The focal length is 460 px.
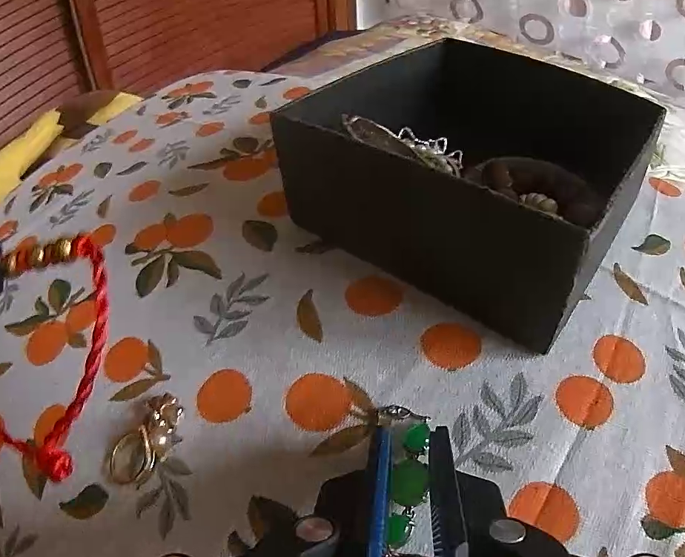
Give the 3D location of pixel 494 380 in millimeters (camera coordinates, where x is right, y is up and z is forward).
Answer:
(50, -33, 142)

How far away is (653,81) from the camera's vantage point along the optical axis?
4.838 ft

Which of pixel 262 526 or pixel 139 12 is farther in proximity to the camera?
pixel 139 12

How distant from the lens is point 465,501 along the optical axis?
3.25 inches

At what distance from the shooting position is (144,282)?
195mm

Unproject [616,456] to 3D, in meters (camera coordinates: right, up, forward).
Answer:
(0.085, -0.055, 0.116)

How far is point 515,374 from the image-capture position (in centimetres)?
14.3

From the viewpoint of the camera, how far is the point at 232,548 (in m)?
0.113

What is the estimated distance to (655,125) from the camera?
5.92 inches

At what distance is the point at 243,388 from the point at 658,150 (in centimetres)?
95.6

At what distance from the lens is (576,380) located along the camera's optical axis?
5.42 inches

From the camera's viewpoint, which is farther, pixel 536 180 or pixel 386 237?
pixel 536 180

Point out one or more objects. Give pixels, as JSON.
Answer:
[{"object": "gold ring", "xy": [138, 453]}, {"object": "red cord bracelet", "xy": [34, 349]}, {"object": "green stone bracelet", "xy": [409, 481]}]

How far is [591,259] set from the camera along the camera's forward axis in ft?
0.424

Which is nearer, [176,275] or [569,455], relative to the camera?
[569,455]

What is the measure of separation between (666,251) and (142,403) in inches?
9.23

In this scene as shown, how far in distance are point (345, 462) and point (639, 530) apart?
93 millimetres

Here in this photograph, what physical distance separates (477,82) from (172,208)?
0.177 metres
